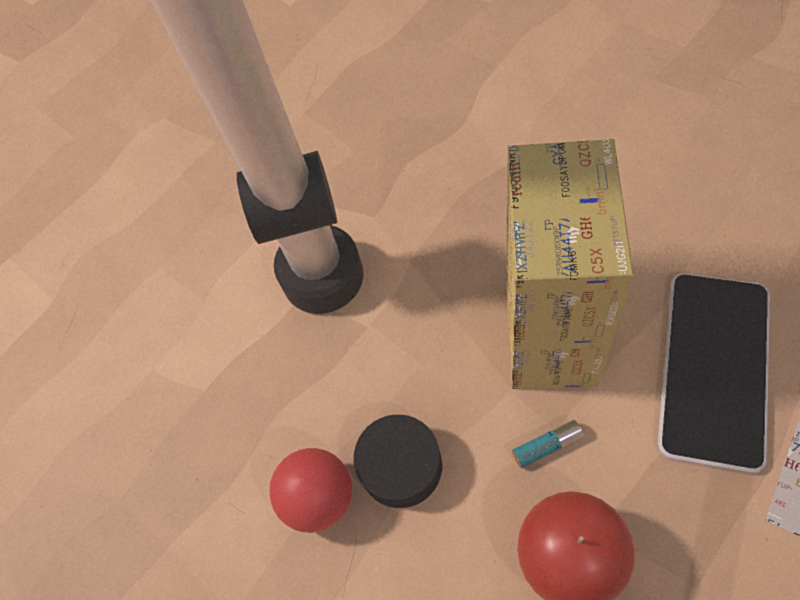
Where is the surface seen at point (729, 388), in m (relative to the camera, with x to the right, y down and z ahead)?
(0.234, 0.063, 0.547)

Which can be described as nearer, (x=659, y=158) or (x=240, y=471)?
(x=240, y=471)

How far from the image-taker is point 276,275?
60.6 cm

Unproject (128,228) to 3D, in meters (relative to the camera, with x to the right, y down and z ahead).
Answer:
(-0.241, -0.064, 0.683)

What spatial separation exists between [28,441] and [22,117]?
0.34 m

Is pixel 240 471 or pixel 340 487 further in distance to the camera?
pixel 240 471

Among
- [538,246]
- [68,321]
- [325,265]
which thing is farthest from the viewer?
[68,321]

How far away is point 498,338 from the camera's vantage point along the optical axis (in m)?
0.59

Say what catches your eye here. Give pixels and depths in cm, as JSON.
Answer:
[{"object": "phone", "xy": [716, 374], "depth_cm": 55.3}, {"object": "cap", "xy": [398, 461], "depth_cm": 53.2}]

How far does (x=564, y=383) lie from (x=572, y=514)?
0.388ft

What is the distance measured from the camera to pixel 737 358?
21.91 inches

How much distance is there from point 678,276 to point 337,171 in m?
0.30

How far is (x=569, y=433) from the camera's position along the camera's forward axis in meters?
0.54

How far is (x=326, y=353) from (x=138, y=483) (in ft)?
0.56

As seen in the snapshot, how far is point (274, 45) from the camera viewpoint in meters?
0.76

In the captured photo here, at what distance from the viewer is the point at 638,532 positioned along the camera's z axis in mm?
519

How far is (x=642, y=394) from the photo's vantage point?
56.1 centimetres

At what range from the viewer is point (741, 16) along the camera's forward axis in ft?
2.33
